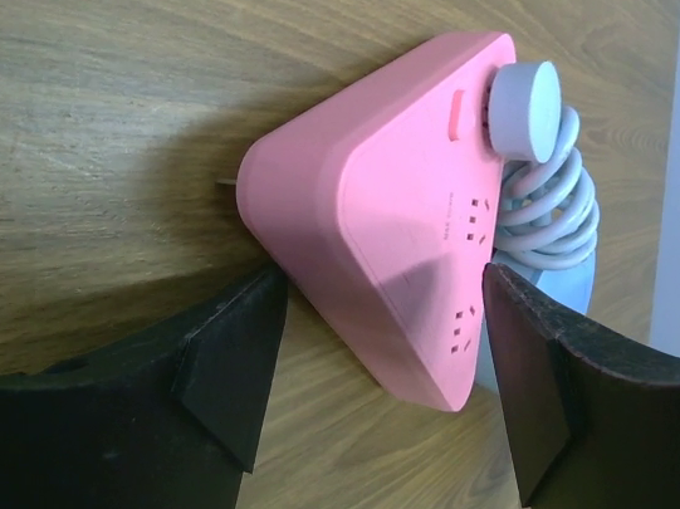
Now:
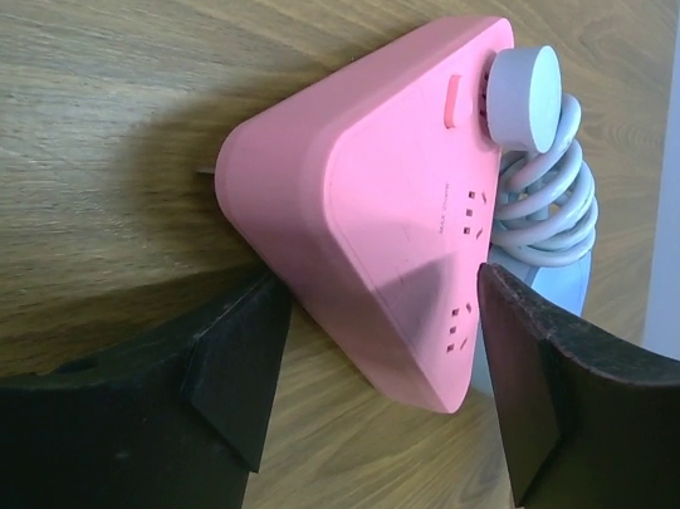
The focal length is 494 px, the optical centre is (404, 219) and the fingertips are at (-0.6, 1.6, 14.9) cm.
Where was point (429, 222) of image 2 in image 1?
[434, 229]
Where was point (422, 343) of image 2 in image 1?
[428, 344]
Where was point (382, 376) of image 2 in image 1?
[389, 375]
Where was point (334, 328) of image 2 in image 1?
[343, 329]
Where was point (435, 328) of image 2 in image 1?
[440, 330]
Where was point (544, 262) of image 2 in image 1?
[547, 265]
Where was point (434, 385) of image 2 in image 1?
[439, 384]
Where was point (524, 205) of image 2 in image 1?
[527, 212]
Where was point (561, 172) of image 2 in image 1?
[562, 180]
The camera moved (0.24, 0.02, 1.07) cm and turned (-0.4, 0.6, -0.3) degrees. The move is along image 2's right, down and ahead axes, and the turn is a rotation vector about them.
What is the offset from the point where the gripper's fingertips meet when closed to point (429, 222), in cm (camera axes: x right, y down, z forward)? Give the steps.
In image 1: (434, 229)
Lens distortion: small
Corrected for the turn = (434, 229) rotated by (0.4, -0.6, 0.3) degrees = (429, 226)
Shift in y = 226 - 222 = 4 px, too small to triangulate
Depth: about 14.1 cm
Right of the camera = (x - centre x) * depth / focal length = (429 - 404) * 14.1 / 494 = 0.7 cm
Down from the camera = (y - centre y) * depth / focal length = (222 - 219) * 14.1 / 494 = 0.1 cm
Offset = (right, down, depth) - fingertips = (0.7, 0.1, 14.1) - (-0.6, 1.6, 14.9) = (1.3, -1.5, -0.8) cm
Between the fingers? maybe
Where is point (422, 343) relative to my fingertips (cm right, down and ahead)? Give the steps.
In image 1: (428, 344)
Lens distortion: small
Corrected for the turn = (428, 344) rotated by (0.4, -0.6, 0.3) degrees = (422, 340)
Shift in y = 340 - 343 = -3 px, too small to triangulate
Depth: about 14.6 cm
Right of the camera = (x - centre x) * depth / focal length = (422 - 404) * 14.6 / 494 = 0.5 cm
Down from the camera = (y - centre y) * depth / focal length = (343 - 219) * 14.6 / 494 = 3.7 cm
Offset = (right, down, depth) - fingertips = (0.5, 3.7, 14.6) - (-0.6, 1.6, 14.9) = (1.1, 2.1, -0.3) cm
Between the fingers? maybe
